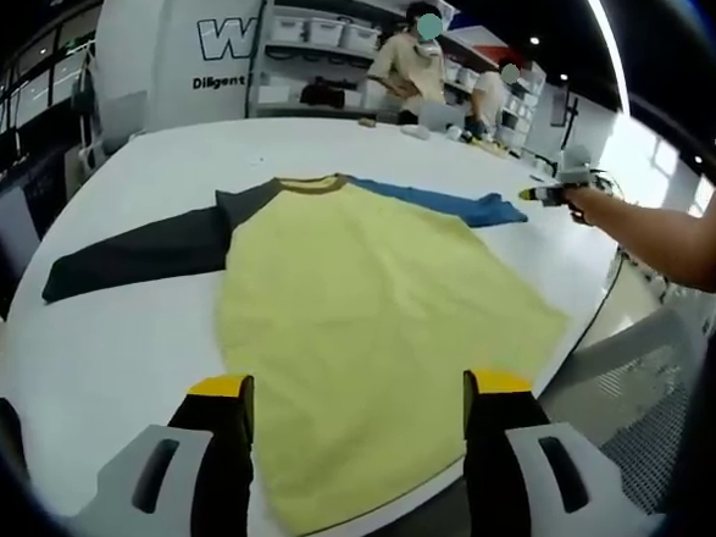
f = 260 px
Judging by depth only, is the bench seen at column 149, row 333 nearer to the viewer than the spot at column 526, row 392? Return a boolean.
false
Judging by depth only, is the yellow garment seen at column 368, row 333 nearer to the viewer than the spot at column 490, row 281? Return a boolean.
true
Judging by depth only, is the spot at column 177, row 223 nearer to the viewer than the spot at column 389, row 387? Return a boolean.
false
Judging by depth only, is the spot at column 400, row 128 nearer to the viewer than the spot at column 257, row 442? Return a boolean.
false
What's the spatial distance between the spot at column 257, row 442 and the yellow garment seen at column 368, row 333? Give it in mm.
125 mm
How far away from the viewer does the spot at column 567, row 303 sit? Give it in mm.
293 mm
